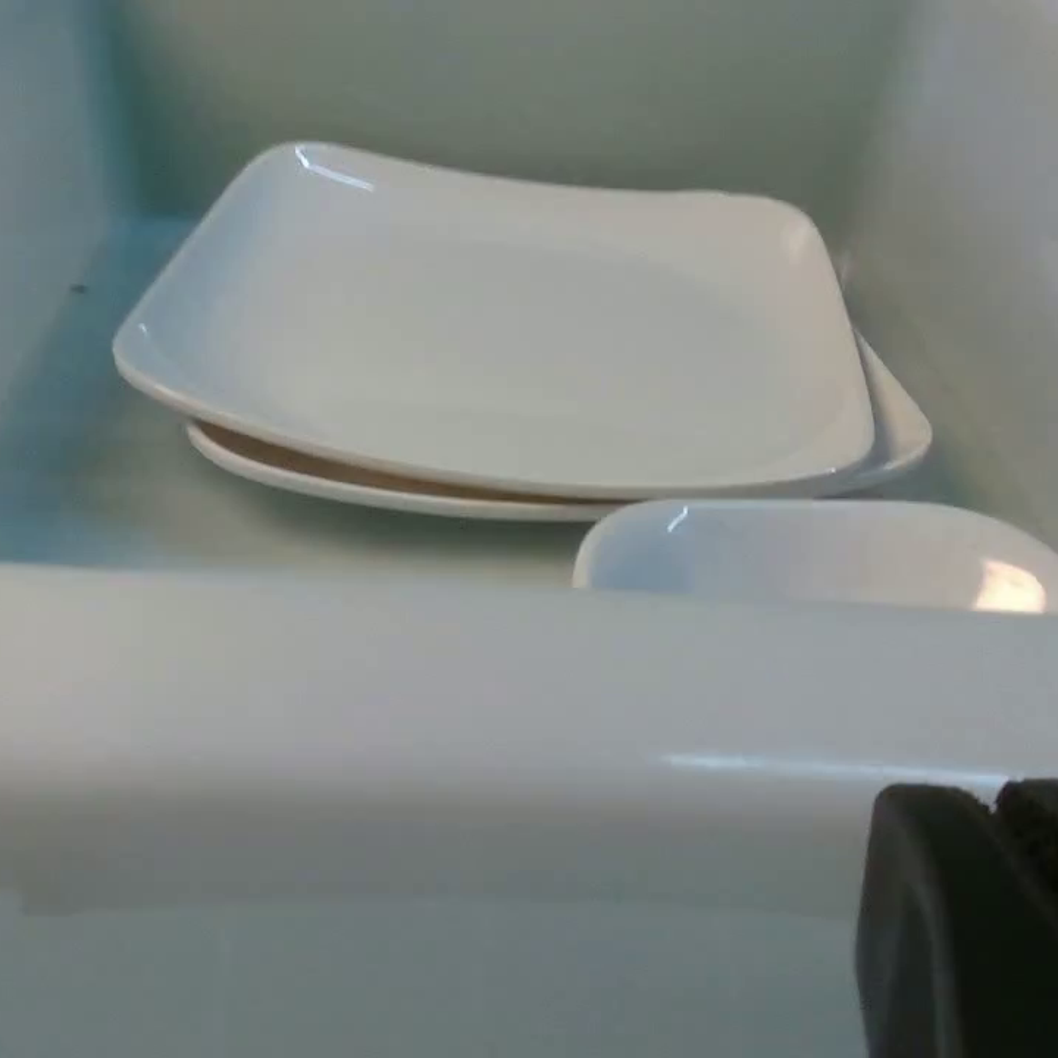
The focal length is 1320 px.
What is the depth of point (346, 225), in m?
0.509
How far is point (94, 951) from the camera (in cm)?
14.4
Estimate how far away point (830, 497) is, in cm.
40.6
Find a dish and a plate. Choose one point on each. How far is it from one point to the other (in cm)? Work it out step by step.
Dish: pixel (826, 556), depth ~ 32.6 cm
Plate: pixel (504, 332), depth ~ 46.4 cm
Gap across the image ~ 10.8 cm
Depth gap = 46.4 - 32.6 = 13.8 cm
Distance = sqrt(gap across the image**2 + depth gap**2) = sqrt(10.8**2 + 13.8**2) = 17.5 cm
